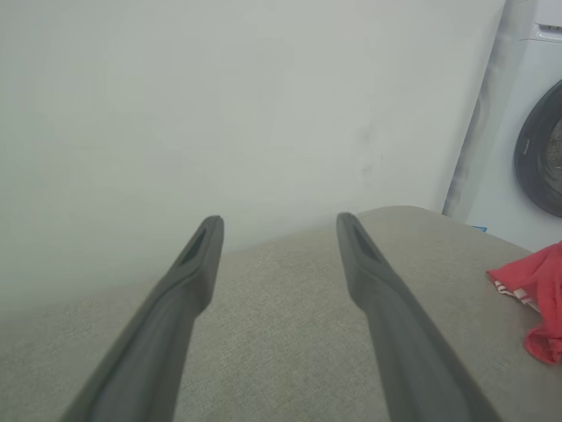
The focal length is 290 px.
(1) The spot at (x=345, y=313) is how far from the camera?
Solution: The depth of the spot at (x=345, y=313) is 28.6 cm.
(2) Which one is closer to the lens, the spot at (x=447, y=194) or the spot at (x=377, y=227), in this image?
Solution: Between the spot at (x=377, y=227) and the spot at (x=447, y=194), the nearer to the camera turns out to be the spot at (x=377, y=227).
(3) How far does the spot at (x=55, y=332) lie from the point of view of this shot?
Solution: From the viewpoint of this photo, the spot at (x=55, y=332) is 26.4 cm away.
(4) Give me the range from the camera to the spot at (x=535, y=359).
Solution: From the lens, the spot at (x=535, y=359) is about 24.6 cm away.
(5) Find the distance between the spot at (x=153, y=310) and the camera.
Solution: The distance between the camera and the spot at (x=153, y=310) comes out to 6.7 cm.
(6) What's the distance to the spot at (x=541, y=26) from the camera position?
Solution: By my estimate, the spot at (x=541, y=26) is 71.0 cm from the camera.
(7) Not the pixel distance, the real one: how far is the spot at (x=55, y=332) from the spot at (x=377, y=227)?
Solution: Measured in 3D, the distance from the spot at (x=55, y=332) to the spot at (x=377, y=227) is 43.5 cm.
